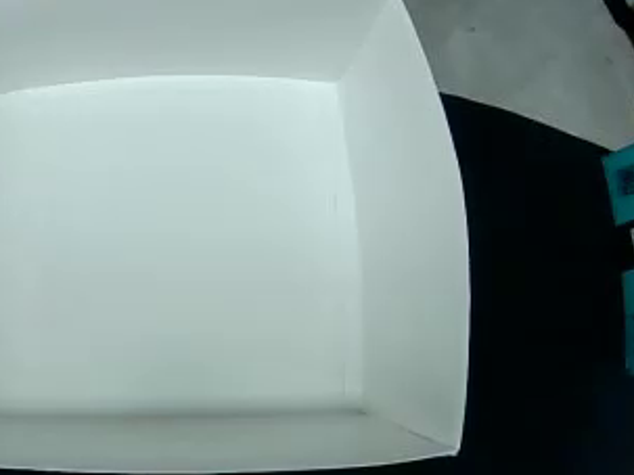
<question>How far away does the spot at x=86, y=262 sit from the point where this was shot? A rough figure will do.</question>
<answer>0.31 m from the camera.</answer>
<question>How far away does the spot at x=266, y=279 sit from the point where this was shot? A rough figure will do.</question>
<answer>0.35 m from the camera.</answer>
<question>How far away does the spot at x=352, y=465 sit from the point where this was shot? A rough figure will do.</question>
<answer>0.20 m from the camera.</answer>
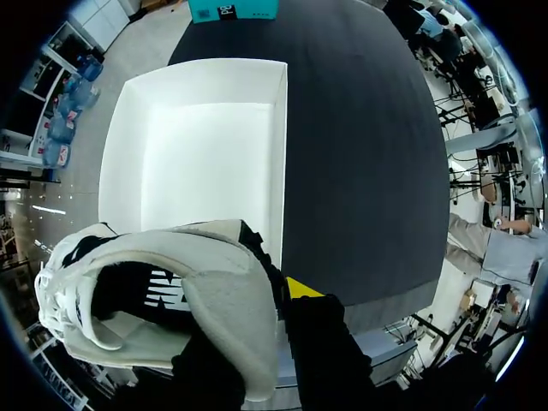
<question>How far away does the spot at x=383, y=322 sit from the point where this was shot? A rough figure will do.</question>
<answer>0.42 m from the camera.</answer>
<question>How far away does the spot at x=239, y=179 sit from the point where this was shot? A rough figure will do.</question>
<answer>0.36 m from the camera.</answer>
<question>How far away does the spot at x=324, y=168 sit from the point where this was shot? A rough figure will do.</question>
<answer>0.38 m from the camera.</answer>
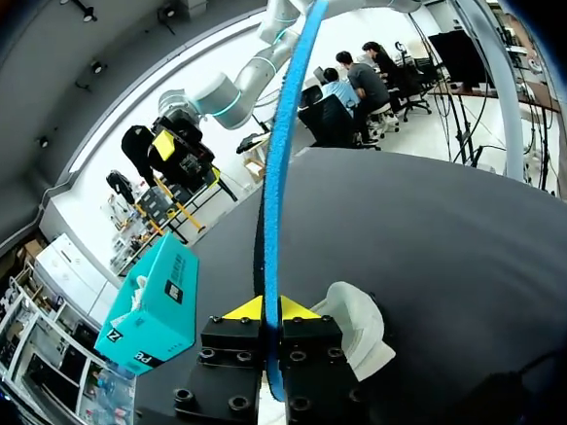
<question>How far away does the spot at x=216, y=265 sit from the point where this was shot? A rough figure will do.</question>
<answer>0.59 m from the camera.</answer>
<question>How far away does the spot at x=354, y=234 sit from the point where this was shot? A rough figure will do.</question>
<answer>0.37 m from the camera.</answer>
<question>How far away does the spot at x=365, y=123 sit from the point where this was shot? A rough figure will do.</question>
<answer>2.39 m from the camera.</answer>
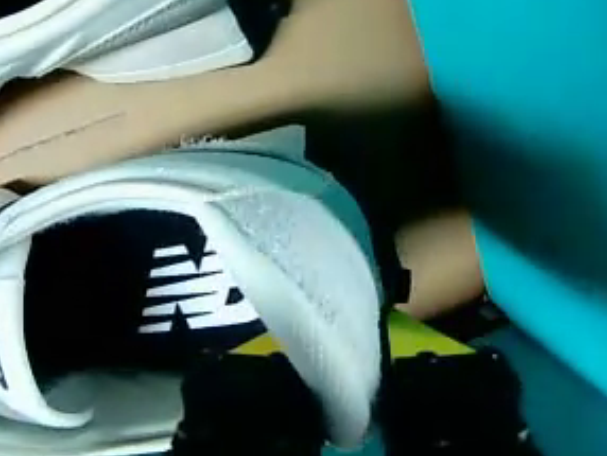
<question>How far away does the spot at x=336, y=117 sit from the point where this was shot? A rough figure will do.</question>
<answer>0.19 m from the camera.</answer>
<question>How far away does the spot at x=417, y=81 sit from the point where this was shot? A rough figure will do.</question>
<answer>0.18 m from the camera.</answer>
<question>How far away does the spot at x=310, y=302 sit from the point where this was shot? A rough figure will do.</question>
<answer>0.08 m from the camera.</answer>
